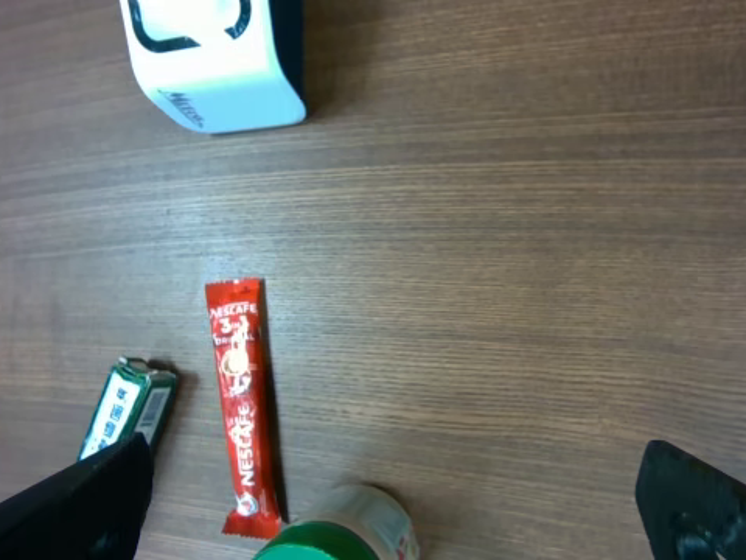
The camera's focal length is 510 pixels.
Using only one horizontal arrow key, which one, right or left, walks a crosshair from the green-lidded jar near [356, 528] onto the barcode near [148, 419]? left
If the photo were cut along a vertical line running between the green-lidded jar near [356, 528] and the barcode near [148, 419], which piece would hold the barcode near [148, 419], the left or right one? left
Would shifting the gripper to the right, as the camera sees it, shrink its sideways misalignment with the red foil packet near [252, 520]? no
